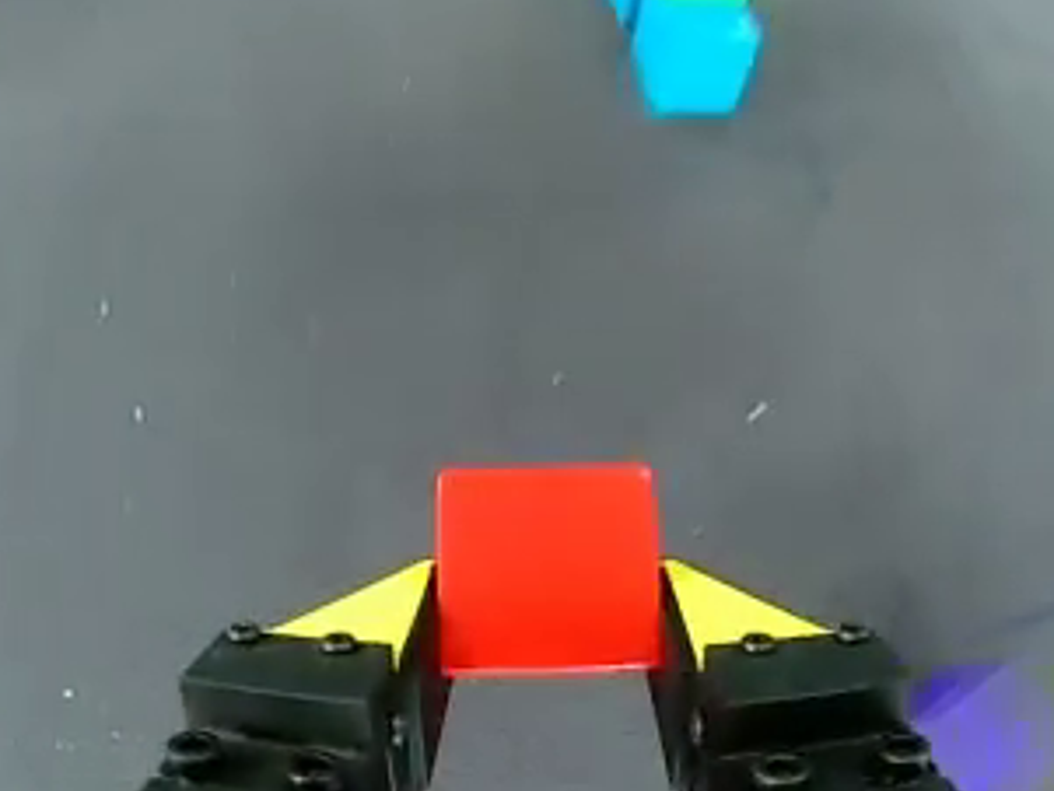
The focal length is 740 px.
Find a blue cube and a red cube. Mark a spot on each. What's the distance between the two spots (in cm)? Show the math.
Blue cube: pixel (688, 47), depth ≈ 21.1 cm
Red cube: pixel (548, 554), depth ≈ 10.1 cm
Offset across the image ≈ 11.9 cm
Depth offset = 21.1 - 10.1 = 11.0 cm
Distance = sqrt(offset across the image^2 + depth offset^2) = sqrt(11.9^2 + 11.0^2) = 16.2 cm
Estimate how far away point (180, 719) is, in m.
0.138
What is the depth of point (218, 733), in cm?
6.5
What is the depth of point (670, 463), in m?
0.178
